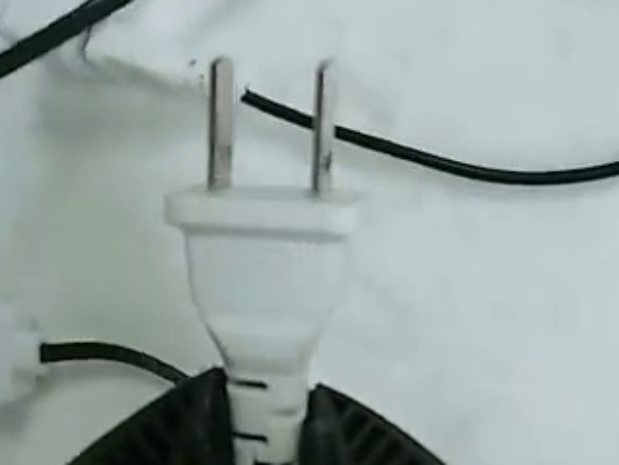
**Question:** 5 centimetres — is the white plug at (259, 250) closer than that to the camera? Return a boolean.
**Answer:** False

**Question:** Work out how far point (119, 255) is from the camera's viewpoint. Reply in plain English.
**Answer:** About 24.8 centimetres.

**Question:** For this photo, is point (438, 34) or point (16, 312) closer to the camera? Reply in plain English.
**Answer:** The nearer one is point (438, 34).

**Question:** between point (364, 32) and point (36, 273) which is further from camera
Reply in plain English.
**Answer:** point (36, 273)

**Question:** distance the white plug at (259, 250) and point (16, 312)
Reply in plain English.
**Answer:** Around 15.9 centimetres, point to point.

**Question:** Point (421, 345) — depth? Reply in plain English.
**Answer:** It's 21.6 centimetres away.

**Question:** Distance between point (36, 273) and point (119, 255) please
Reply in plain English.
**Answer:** roughly 3.1 centimetres

